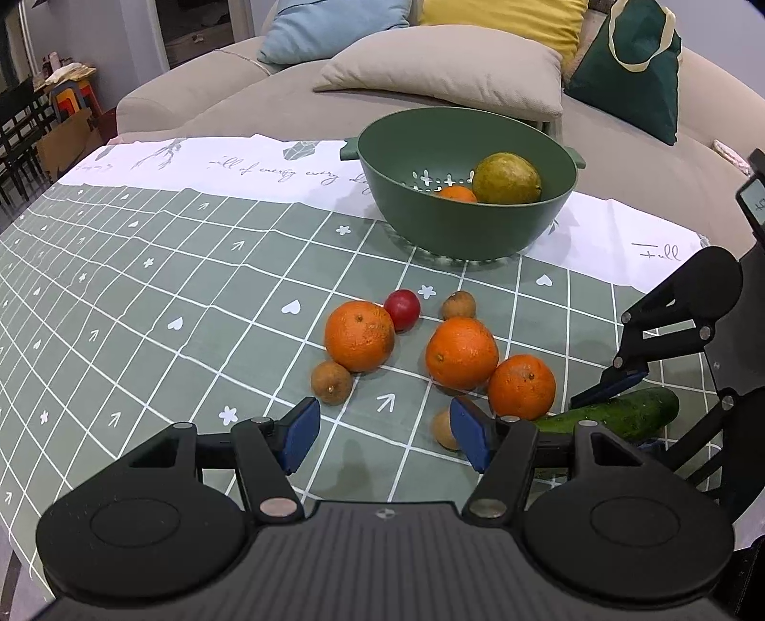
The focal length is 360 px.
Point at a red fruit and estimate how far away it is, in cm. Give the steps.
Position in the image: (402, 309)
Edge pixels: (395, 291), (413, 327)
Apparent size = √((413 − 395)² + (327 − 291)²) = 40 px
Physical size ≈ 2.8 cm
Depth = focal length × physical size ÷ apparent size = 360 × 2.8 ÷ 40 = 25.2 cm
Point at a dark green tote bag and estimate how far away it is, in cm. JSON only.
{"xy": [631, 67], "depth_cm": 41.3}
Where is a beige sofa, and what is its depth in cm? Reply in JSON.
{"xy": [287, 105], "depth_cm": 55.4}
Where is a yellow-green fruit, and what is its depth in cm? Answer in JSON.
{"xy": [506, 178], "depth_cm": 29.7}
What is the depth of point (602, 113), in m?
0.546
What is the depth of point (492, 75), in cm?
44.5
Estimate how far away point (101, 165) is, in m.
0.517
